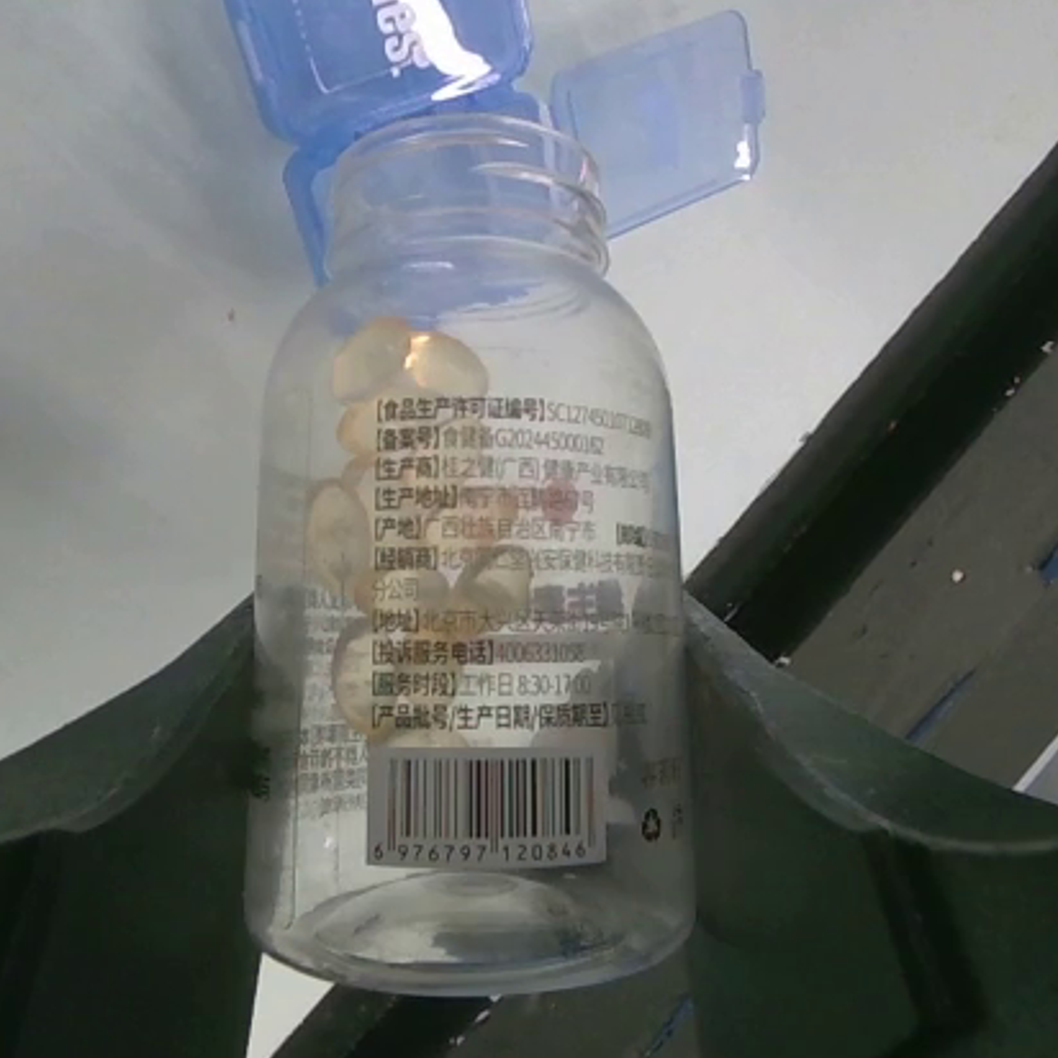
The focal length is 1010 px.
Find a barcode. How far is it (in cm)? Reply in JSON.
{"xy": [445, 807], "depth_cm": 9.8}
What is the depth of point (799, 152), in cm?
19.7
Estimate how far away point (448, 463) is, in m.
0.11
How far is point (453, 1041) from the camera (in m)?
0.24
